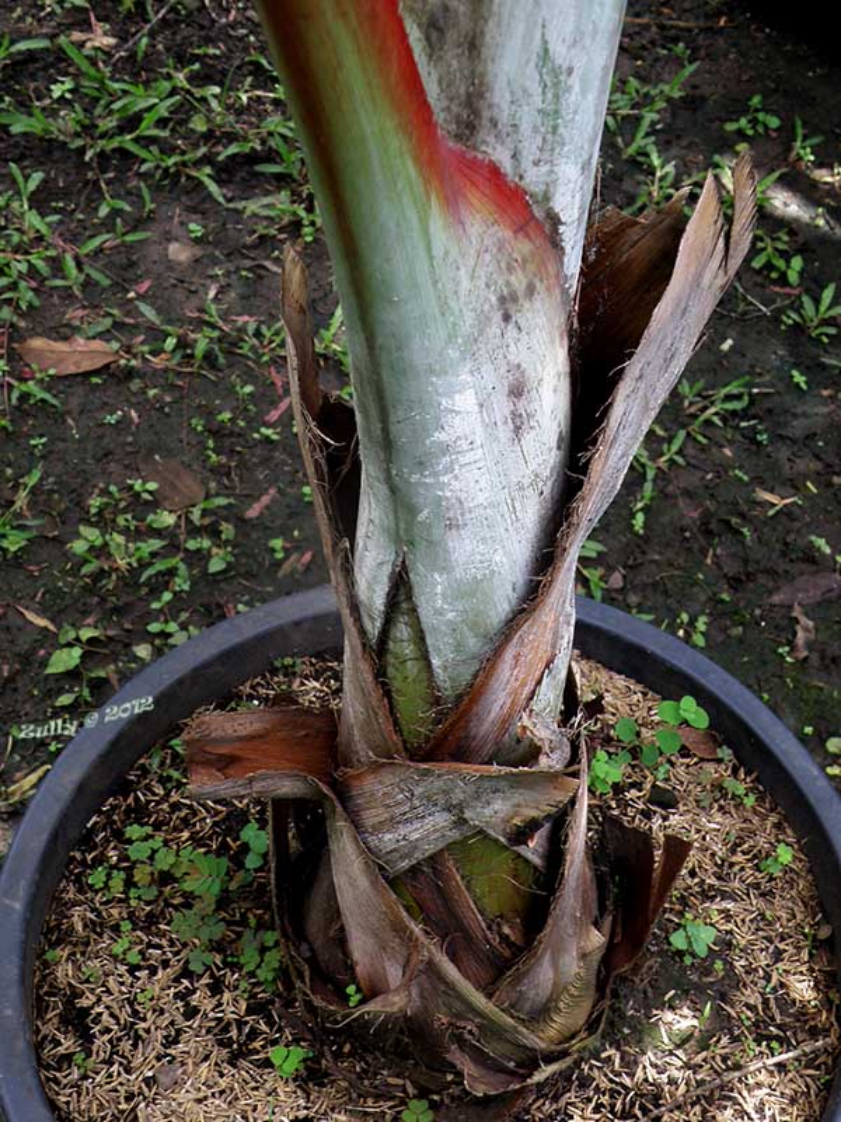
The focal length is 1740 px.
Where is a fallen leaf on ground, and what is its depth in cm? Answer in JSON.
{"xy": [66, 354], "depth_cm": 141.1}
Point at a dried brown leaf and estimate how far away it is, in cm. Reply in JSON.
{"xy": [606, 473], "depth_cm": 68.6}
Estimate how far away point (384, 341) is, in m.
0.613
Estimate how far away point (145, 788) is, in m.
0.983
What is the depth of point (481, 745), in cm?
71.9
